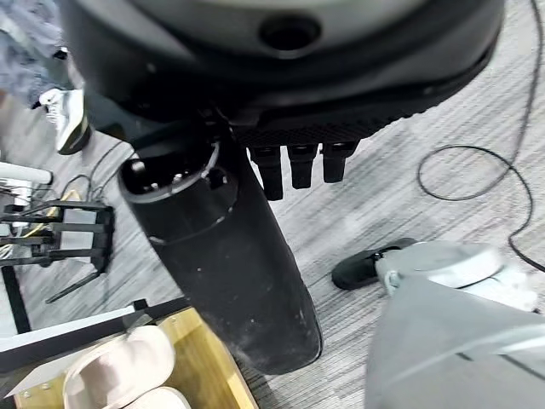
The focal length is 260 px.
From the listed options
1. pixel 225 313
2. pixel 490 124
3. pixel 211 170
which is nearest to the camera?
pixel 211 170

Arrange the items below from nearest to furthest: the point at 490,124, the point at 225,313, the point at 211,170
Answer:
the point at 211,170 < the point at 225,313 < the point at 490,124

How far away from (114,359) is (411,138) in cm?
69.9

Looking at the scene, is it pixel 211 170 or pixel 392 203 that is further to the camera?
pixel 392 203

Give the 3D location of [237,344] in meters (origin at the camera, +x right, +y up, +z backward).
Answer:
(-0.012, -0.048, -0.093)

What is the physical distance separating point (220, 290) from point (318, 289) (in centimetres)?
56.8

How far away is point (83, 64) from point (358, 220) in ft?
1.947

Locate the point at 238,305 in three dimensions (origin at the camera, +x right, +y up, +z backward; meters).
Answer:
(-0.011, -0.030, -0.083)

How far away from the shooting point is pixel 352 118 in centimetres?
6.1

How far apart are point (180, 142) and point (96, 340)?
0.426m

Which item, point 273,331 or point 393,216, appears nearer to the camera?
point 273,331

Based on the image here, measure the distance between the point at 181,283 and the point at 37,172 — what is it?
1.271m

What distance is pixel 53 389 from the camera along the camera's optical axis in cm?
46.3

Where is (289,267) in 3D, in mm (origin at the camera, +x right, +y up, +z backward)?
(7, -20, -93)

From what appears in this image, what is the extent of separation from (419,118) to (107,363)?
750mm

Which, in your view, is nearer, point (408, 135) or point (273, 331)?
point (273, 331)

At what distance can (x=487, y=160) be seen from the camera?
520 millimetres

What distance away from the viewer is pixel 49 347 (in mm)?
327

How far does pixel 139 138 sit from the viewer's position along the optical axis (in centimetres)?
6.5

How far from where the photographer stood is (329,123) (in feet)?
0.208

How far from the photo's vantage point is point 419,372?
4.93 inches

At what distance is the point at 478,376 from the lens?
0.104 m

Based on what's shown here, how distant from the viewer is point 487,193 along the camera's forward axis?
0.516 m
